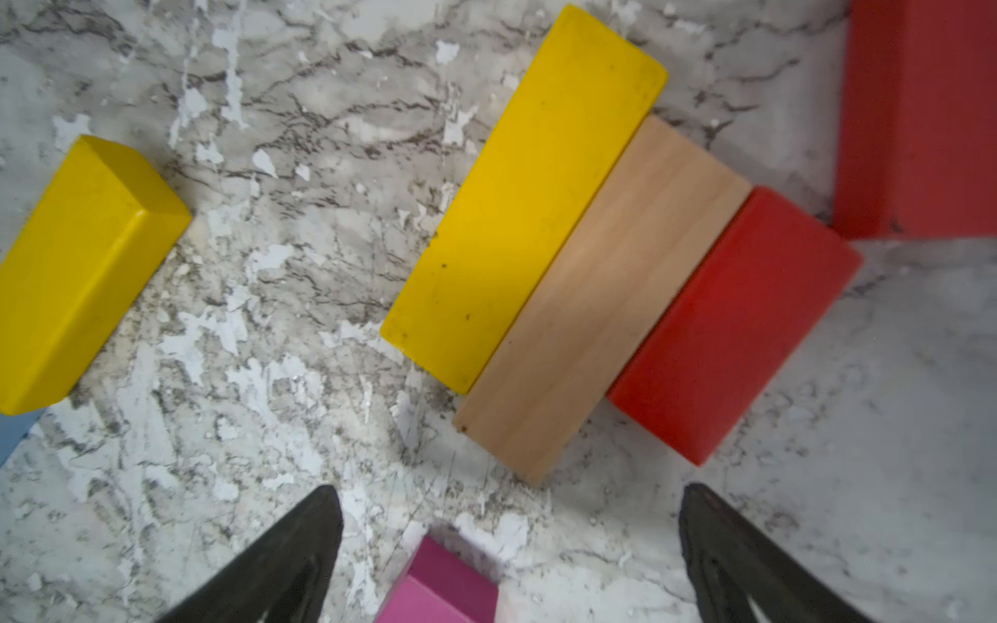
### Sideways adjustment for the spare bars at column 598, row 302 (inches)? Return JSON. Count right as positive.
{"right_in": 1}

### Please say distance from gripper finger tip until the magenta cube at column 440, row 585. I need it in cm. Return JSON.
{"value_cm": 3}

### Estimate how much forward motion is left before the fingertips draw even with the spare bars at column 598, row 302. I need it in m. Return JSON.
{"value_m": 0.02}

